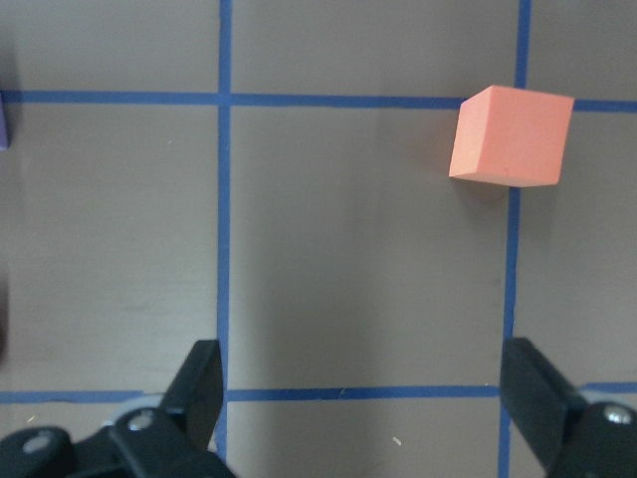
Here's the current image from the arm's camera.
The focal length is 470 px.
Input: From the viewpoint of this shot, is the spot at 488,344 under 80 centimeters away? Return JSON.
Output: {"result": true}
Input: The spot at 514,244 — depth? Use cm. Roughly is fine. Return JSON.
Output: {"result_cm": 39}
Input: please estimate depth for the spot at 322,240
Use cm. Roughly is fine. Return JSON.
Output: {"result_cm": 38}
